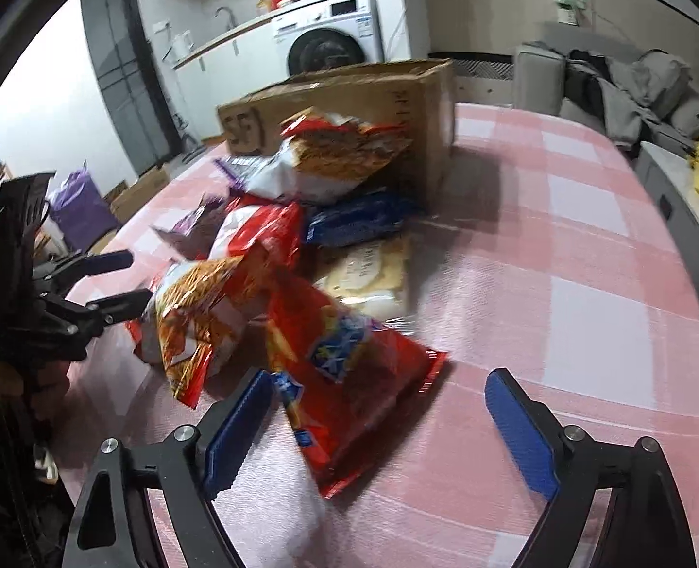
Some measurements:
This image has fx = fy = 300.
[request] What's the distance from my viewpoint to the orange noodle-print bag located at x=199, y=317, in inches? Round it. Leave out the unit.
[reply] 6
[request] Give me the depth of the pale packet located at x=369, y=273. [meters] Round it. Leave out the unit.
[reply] 0.20
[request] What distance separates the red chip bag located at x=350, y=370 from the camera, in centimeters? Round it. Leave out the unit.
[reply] 13
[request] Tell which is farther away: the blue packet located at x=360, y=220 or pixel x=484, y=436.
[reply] blue packet located at x=360, y=220
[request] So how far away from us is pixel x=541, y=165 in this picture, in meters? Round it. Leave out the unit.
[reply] 0.29
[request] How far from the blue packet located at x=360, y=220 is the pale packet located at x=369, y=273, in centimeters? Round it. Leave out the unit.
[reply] 4
